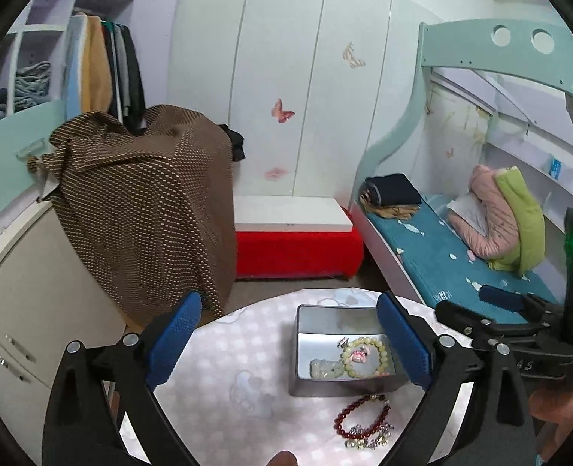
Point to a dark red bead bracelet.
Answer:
(341, 415)

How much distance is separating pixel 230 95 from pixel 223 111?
3.69 inches

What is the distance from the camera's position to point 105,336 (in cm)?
63.8

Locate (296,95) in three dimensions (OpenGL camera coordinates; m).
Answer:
(0.050, 0.706, -1.034)

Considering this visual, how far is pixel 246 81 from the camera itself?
960mm

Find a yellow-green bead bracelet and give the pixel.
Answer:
(364, 339)

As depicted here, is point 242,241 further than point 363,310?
Yes

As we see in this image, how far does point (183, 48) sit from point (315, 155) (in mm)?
948

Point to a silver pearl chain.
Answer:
(367, 441)

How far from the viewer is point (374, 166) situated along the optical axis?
1274 millimetres

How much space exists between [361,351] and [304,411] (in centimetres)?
11.2

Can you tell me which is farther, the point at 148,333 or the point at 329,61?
the point at 329,61

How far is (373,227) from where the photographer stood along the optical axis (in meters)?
1.14

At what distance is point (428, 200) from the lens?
4.558ft

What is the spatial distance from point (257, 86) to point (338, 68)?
1.424ft

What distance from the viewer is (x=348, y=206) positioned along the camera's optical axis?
144.0 centimetres

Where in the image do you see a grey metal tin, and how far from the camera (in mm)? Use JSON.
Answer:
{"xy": [341, 390], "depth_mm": 200}

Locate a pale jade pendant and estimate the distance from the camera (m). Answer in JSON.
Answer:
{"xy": [326, 368], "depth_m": 0.247}

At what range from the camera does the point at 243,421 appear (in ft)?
0.60

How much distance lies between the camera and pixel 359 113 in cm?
111.3

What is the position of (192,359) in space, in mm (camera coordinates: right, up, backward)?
(-117, -159, -239)

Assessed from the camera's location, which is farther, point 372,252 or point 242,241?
point 372,252
